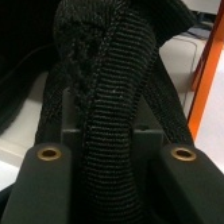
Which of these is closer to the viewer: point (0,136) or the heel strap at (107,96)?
The heel strap at (107,96).

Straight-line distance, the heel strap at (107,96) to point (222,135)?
Approx. 20.2 cm.

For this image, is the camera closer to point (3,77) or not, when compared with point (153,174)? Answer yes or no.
No.

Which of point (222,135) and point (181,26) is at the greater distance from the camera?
Point (222,135).

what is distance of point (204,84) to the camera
Approx. 19.9 cm.

